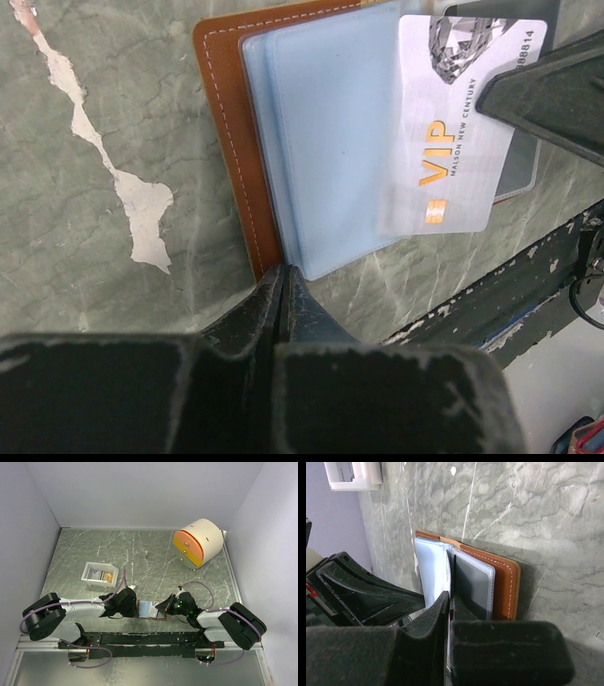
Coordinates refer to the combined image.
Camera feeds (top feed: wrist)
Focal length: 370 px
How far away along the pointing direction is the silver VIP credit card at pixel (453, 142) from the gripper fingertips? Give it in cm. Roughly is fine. 4 cm or so.
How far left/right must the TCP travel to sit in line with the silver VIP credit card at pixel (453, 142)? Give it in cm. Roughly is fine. My estimate is 6 cm right.
